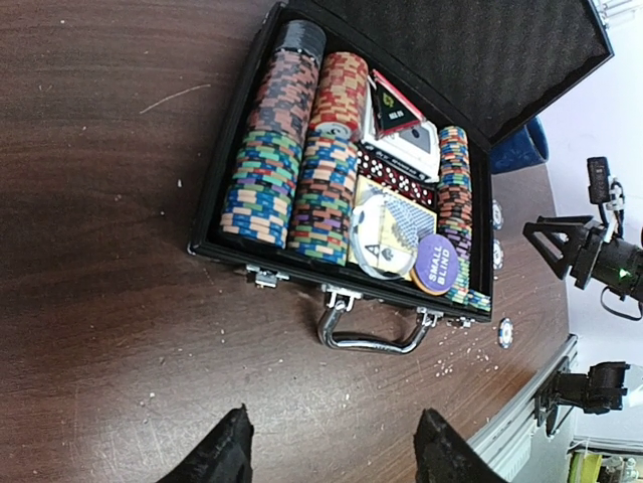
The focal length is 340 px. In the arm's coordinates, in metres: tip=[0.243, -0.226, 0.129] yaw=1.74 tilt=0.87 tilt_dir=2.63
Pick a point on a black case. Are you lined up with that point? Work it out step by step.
Black case: at (478, 64)
Where the gripper would land if lowered vertically: (215, 371)
Gap right in the picture: about 0.200 m
Gap up in the picture: about 0.275 m
Picture right, in the arm's axes = (cos(yaw), sin(yaw)) = (cos(1.74), sin(1.74)) = (-0.168, 0.986)
Picture up, in the arm's axes = (-sin(yaw), cos(yaw)) = (-0.986, -0.168)
Move = gap right * picture right + gap up * picture up = 0.200 * (-0.168, 0.986) + 0.275 * (-0.986, -0.168) = (-0.305, 0.151) m
Target = tip + move = (0.243, -0.226) + (-0.305, 0.151) = (-0.062, -0.075) m
Length of the move = sqrt((-0.305)^2 + 0.151^2) = 0.340 m
Lined up (within 0.02 m)? 0.340 >= 0.02, so no
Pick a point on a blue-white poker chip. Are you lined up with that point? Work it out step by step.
Blue-white poker chip: at (505, 331)
Where the gripper would land if lowered vertically: (215, 371)
Gap right in the picture: about 0.373 m
Gap up in the picture: about 0.011 m
Picture right, in the arm's axes = (cos(yaw), sin(yaw)) = (cos(1.74), sin(1.74)) = (-0.168, 0.986)
Picture up, in the arm's axes = (-sin(yaw), cos(yaw)) = (-0.986, -0.168)
Move = gap right * picture right + gap up * picture up = 0.373 * (-0.168, 0.986) + 0.011 * (-0.986, -0.168) = (-0.074, 0.366) m
Target = tip + move = (0.243, -0.226) + (-0.074, 0.366) = (0.169, 0.140) m
Length of the move = sqrt((-0.074)^2 + 0.366^2) = 0.373 m
Lined up (within 0.02 m)? 0.373 >= 0.02, so no
